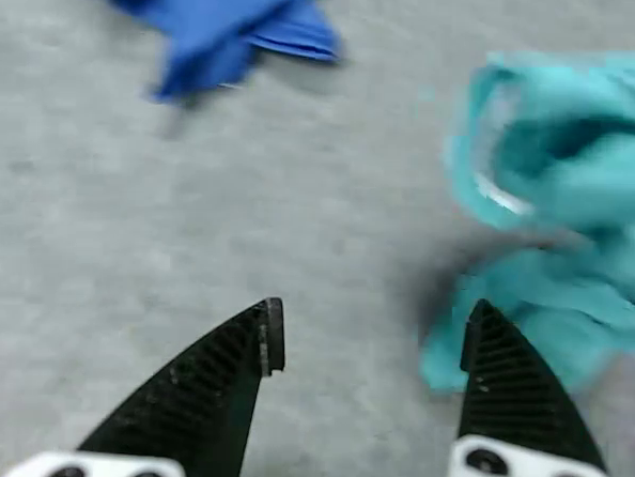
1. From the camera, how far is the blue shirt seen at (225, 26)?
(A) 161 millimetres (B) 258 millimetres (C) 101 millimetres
B
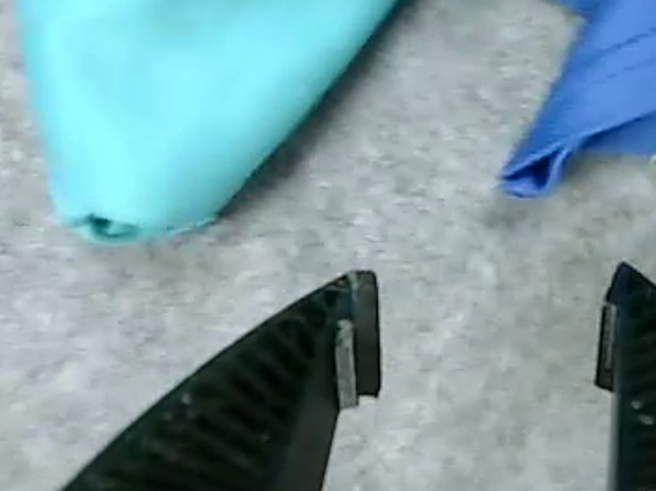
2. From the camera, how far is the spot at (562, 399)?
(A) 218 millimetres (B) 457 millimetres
A
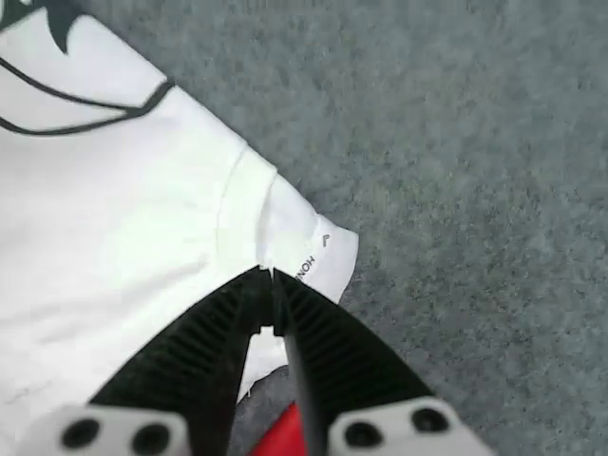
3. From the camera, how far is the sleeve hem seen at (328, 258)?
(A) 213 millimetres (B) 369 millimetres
A
